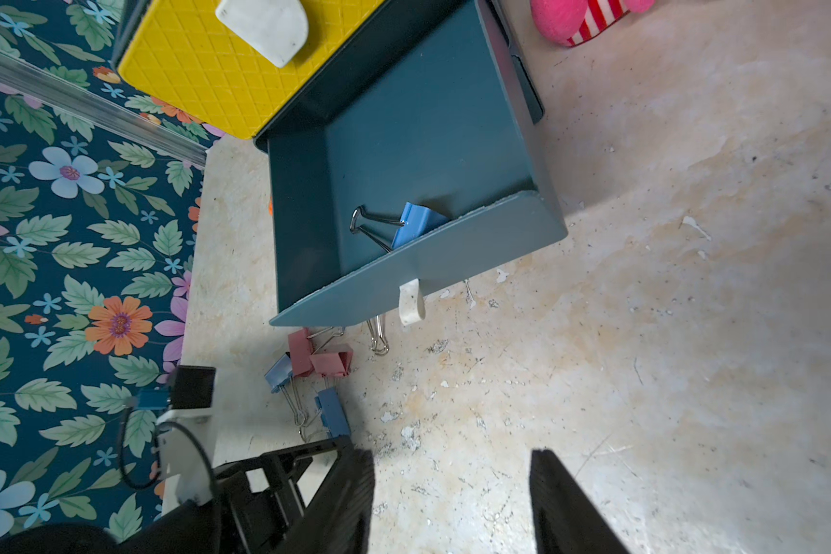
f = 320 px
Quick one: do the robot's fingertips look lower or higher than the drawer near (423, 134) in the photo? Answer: The robot's fingertips are lower in the photo.
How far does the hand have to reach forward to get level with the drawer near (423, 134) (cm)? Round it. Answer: Roughly 18 cm.
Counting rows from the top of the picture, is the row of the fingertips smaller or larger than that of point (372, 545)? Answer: The row number is smaller for the fingertips.
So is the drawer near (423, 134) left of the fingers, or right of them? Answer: Easy: left.
